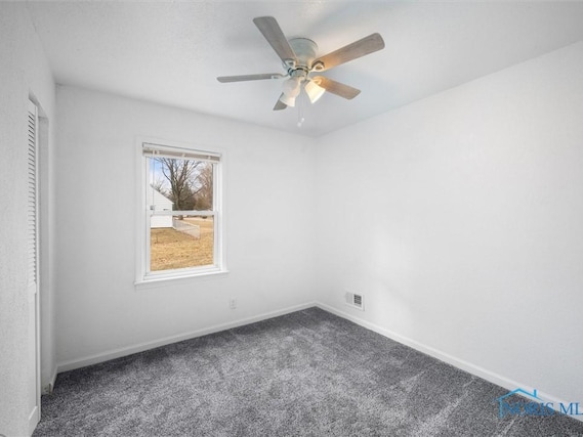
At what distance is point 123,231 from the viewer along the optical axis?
2.56m

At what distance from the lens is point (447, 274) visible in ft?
8.49

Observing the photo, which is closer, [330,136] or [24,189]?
[24,189]

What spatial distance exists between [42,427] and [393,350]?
2835mm

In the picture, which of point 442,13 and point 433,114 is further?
point 433,114

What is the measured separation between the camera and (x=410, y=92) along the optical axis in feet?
8.47

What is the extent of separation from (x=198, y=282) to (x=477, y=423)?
264cm

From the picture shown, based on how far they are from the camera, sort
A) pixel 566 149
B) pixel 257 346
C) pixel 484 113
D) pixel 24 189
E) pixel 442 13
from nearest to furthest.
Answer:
pixel 24 189 < pixel 442 13 < pixel 566 149 < pixel 484 113 < pixel 257 346

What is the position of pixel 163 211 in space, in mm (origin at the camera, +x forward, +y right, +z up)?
(2854, -1380, 76)

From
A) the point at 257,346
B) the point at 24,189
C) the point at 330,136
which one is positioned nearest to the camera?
the point at 24,189

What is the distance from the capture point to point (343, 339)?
2.98 meters

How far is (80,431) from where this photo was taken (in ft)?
5.46

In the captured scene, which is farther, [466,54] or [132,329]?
[132,329]

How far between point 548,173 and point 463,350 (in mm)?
1591

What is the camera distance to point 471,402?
2052 mm

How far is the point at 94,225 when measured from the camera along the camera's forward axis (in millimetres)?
2418

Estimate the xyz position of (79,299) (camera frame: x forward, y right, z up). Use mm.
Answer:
(2344, -1901, -725)

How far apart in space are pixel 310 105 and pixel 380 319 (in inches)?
97.9

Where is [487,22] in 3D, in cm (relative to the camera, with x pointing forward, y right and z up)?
(167, 116, 117)

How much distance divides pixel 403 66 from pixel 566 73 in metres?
1.05

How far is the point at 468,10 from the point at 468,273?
1.95 metres

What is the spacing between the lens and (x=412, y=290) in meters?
2.85

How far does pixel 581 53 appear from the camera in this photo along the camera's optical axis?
1.89 meters
